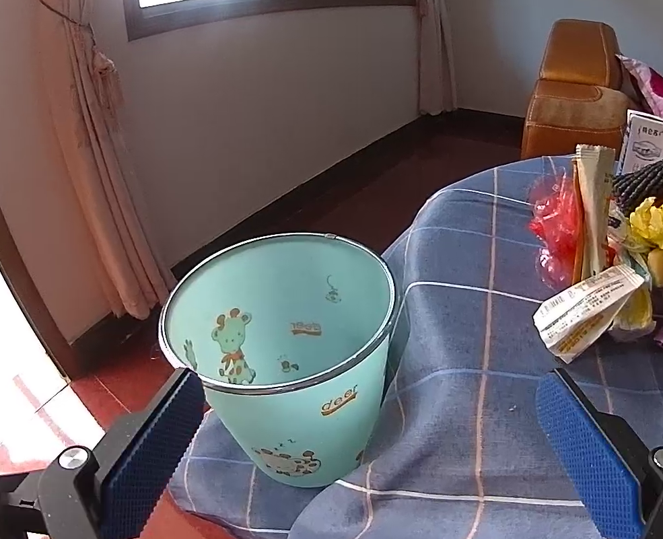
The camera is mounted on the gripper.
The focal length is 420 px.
[INFO] the mint-green bin near (288, 352) depth (cm): 53.8
[INFO] true distance the mint-green bin near (288, 352) to point (99, 235) (cm): 72.5
[INFO] point (347, 497)/point (322, 74) closer to camera: point (347, 497)
[INFO] depth reading for point (504, 235) (cm): 40.1
[INFO] point (474, 52) behind point (184, 133) (depth) (cm): 110.9
